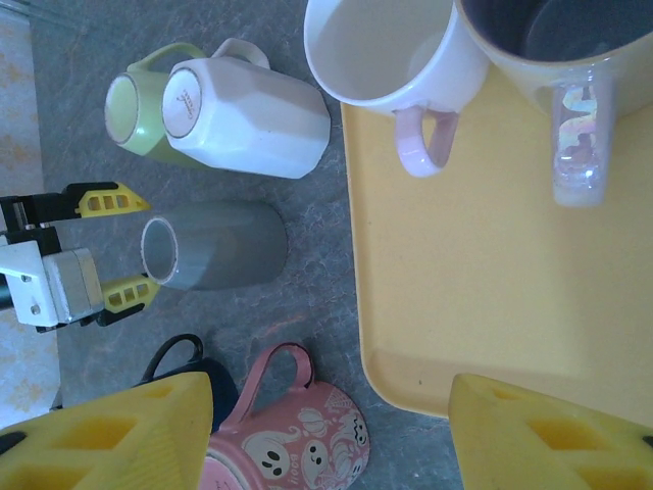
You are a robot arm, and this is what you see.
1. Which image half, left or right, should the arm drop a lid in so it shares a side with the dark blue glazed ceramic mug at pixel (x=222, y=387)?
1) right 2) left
2)
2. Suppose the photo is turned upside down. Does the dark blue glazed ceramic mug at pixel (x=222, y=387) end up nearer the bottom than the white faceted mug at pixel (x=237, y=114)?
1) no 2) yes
1)
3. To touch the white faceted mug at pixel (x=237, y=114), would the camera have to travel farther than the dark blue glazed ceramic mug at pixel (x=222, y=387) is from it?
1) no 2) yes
1)
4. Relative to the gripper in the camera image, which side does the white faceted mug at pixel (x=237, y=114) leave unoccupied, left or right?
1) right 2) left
1)
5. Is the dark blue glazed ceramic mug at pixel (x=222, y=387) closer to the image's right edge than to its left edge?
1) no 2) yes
1)
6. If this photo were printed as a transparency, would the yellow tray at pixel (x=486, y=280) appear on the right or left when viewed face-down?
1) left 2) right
1)
